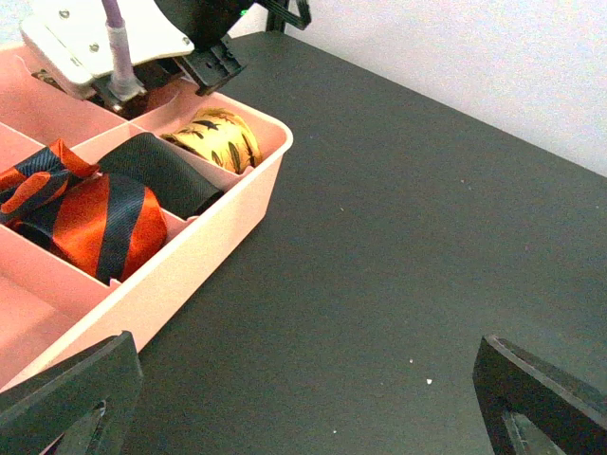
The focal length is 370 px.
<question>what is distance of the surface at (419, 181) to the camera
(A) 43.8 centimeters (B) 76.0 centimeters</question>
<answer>(A)</answer>
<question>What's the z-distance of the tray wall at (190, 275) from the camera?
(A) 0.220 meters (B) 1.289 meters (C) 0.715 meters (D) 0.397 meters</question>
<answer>(A)</answer>
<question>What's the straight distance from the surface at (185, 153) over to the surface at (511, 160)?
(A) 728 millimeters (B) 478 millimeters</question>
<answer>(B)</answer>
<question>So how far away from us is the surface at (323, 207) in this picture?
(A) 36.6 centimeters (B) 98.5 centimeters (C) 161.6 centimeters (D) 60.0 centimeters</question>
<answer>(A)</answer>
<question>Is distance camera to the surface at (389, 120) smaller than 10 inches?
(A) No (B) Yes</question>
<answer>(A)</answer>
